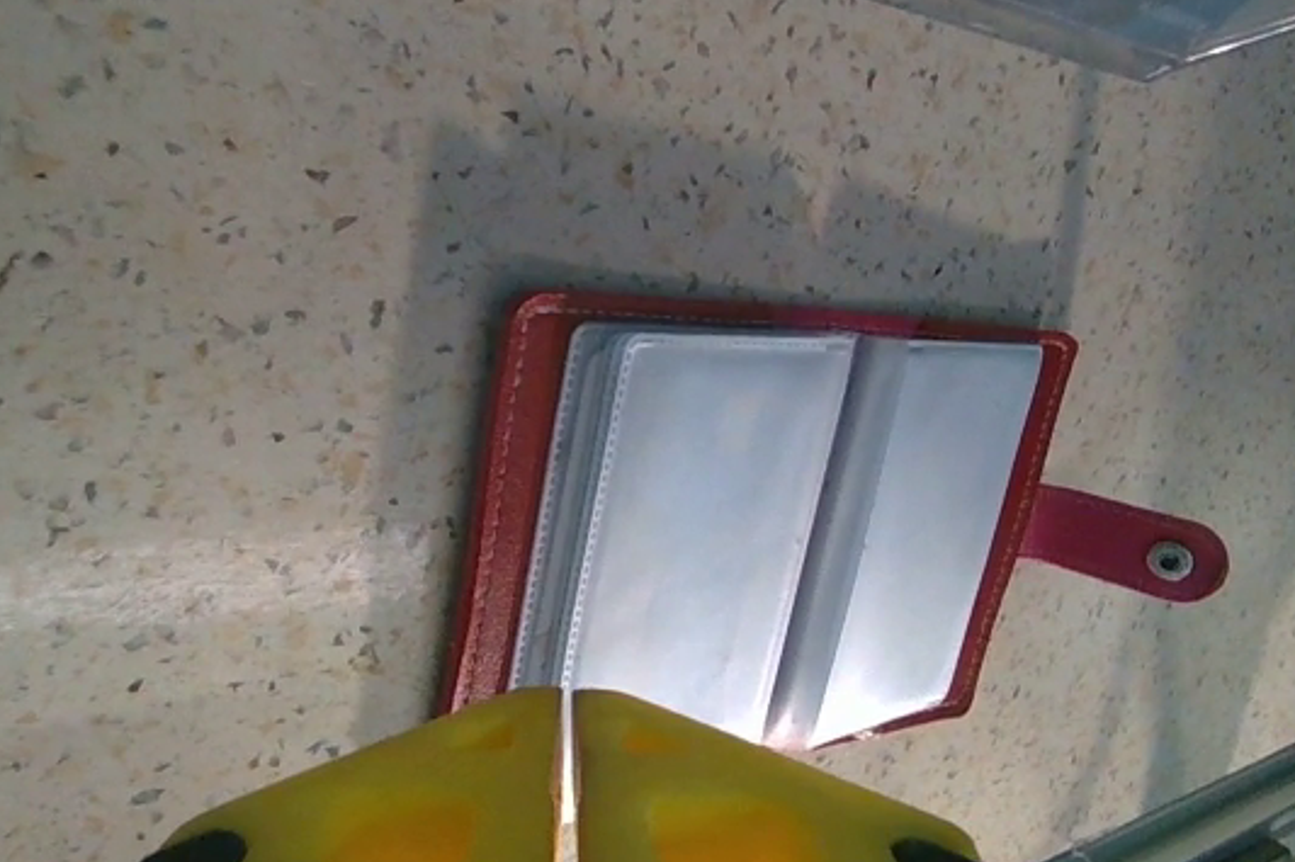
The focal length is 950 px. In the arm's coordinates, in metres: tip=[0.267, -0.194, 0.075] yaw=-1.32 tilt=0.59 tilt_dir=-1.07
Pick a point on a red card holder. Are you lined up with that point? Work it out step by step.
Red card holder: at (1150, 552)
Going straight down, the gripper lands at: (336, 496)
Offset right in the picture ≈ 0.197 m
Offset up in the picture ≈ -0.054 m
Picture right, in the arm's axes = (cos(yaw), sin(yaw)) = (cos(-1.32), sin(-1.32)) = (0.248, -0.969)
Picture up, in the arm's axes = (-sin(yaw), cos(yaw)) = (0.969, 0.248)
Move = offset right × picture right + offset up × picture up = 0.197 × (0.248, -0.969) + (-0.054) × (0.969, 0.248) = (-0.003, -0.204) m
Target = tip + move = (0.267, -0.194) + (-0.003, -0.204) = (0.264, -0.398) m
Distance to move = √((-0.003)² + (-0.204)²) = 0.204 m
Lined up (within 0.02 m)? 0.204 ≥ 0.02, so no
